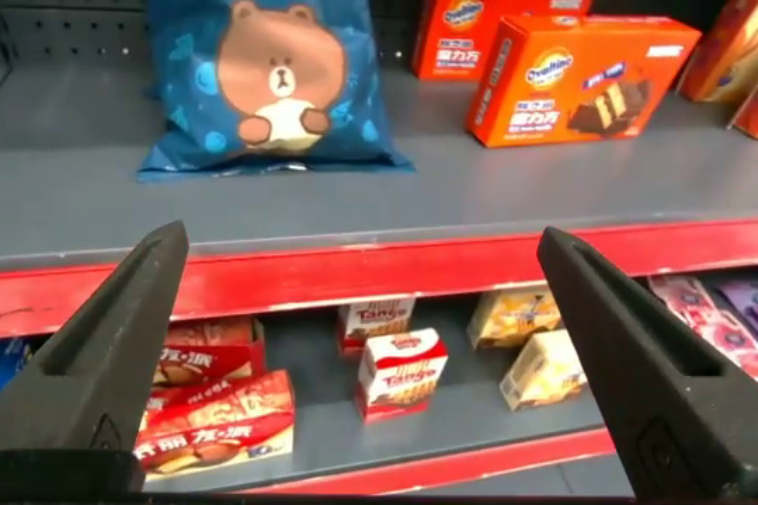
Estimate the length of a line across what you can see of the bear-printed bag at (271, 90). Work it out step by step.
Actual size ~ 16.1 cm
Edges: (159, 90), (379, 90)
Apparent size = 379 - 159 = 220 px
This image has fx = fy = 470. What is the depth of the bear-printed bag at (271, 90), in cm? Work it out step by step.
Distance = focal length * actual size / apparent size = 470 * 16.1 / 220 = 34.4 cm
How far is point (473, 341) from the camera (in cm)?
76.9
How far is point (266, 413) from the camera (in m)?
0.55
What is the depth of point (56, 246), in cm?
28.9
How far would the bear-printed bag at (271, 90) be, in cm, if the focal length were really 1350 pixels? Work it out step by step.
Distance = focal length * actual size / apparent size = 1350 * 16.1 / 220 = 98.8 cm
